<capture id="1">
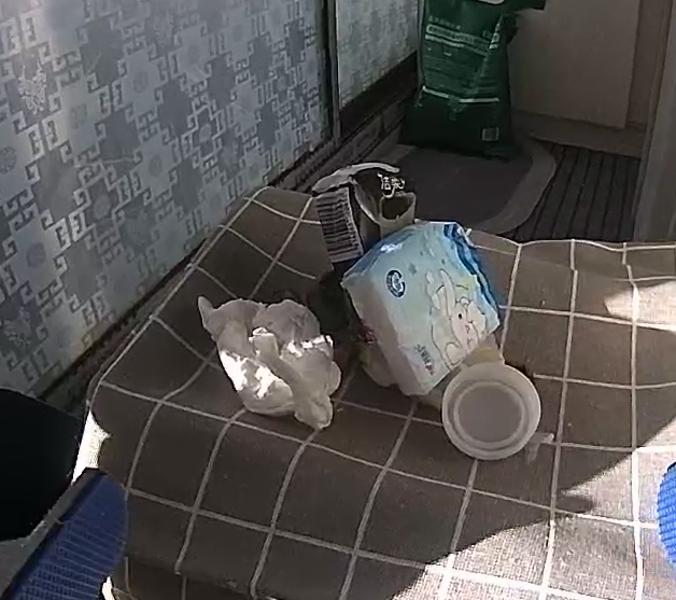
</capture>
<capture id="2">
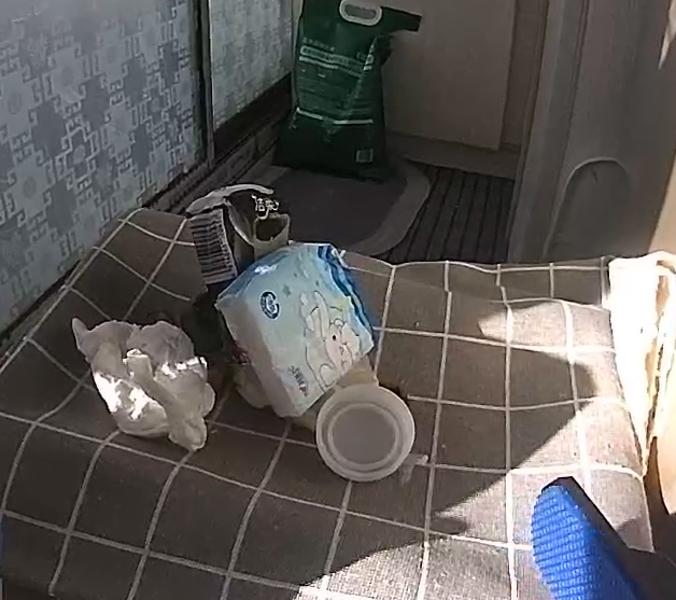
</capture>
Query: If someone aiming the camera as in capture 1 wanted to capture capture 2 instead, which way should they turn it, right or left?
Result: right
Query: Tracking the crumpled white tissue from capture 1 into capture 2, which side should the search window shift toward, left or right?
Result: left
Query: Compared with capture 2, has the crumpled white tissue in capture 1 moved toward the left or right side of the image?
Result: right
